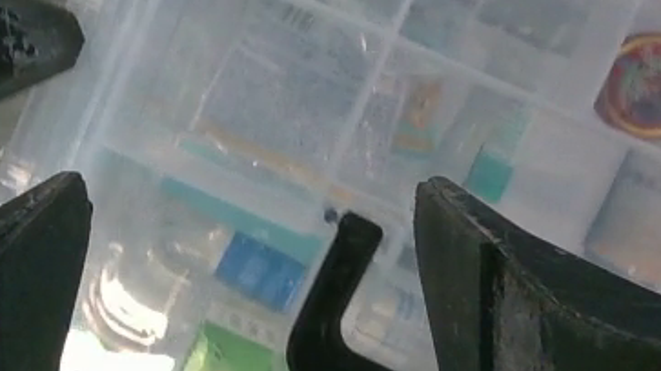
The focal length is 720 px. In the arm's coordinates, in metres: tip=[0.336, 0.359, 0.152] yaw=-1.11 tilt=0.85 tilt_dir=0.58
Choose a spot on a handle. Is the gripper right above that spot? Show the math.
Handle: pixel (326, 368)
Where the gripper would land: (315, 131)
Gap right in the image ≈ 0.013 m
Gap up in the image ≈ -0.043 m
Image right, in the arm's axes = (cos(yaw), sin(yaw)) = (cos(-1.11), sin(-1.11)) = (0.445, -0.896)
Image up, in the arm's axes = (-sin(yaw), cos(yaw)) = (0.896, 0.445)
Move = gap right × image right + gap up × image up = 0.013 × (0.445, -0.896) + (-0.043) × (0.896, 0.445) = (-0.033, -0.031) m
New position = tip + move = (0.336, 0.359) + (-0.033, -0.031) = (0.303, 0.328) m
Length of the move = √((-0.033)² + (-0.031)²) = 0.045 m
Lined up (within 0.02 m)? 0.045 ≥ 0.02, so no
